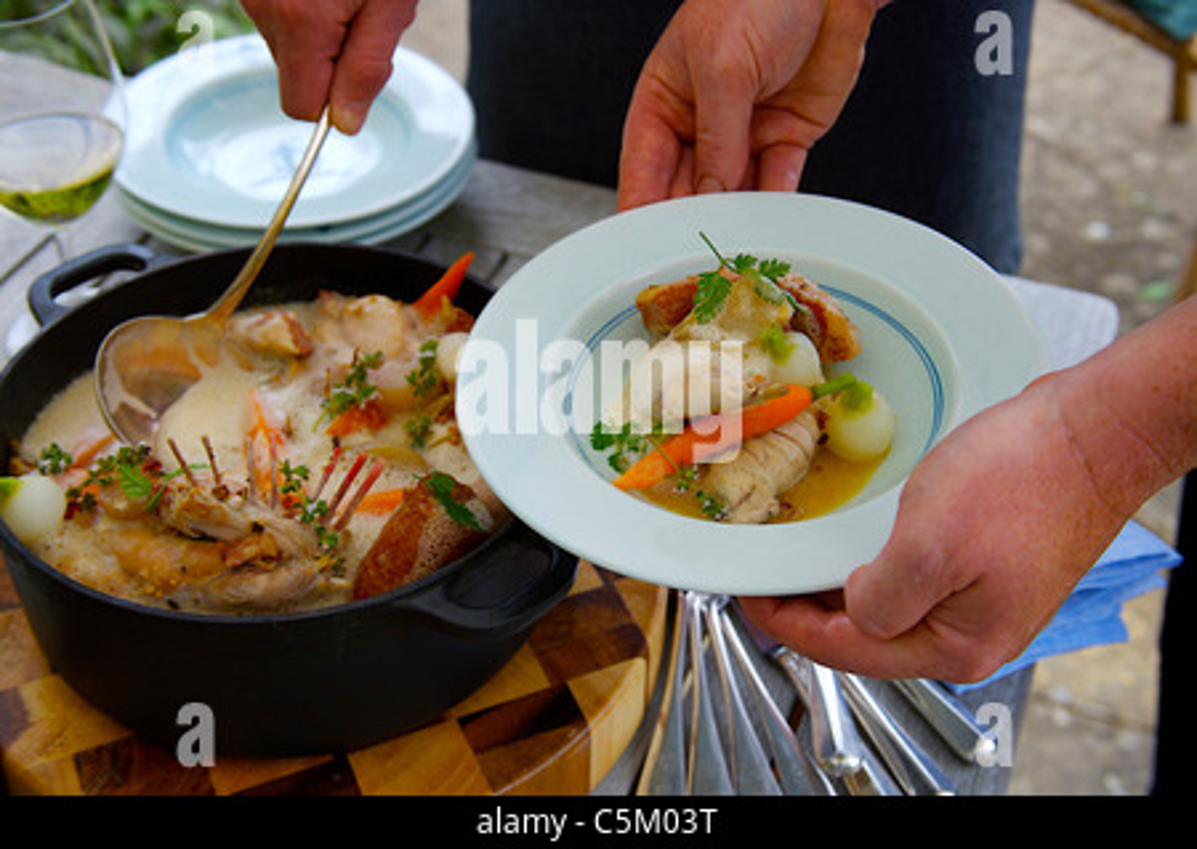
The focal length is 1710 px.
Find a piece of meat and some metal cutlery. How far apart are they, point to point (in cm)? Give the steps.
Piece of meat: pixel (804, 320), depth ≈ 76.2 cm
Metal cutlery: pixel (668, 722), depth ≈ 83.1 cm
Offset in the image plane ≈ 19.9 cm
Depth offset = 83.1 − 76.2 = 6.9 cm
Total distance = √(offset in the image plane² + depth offset²) = √(19.9² + 6.9²) = 21.1 cm
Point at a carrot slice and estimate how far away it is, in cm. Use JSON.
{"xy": [714, 437], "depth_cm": 73.8}
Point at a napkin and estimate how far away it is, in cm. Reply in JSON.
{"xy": [1099, 600], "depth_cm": 84.8}
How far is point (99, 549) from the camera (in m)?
0.769
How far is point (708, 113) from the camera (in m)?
0.876
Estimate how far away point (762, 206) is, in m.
0.815
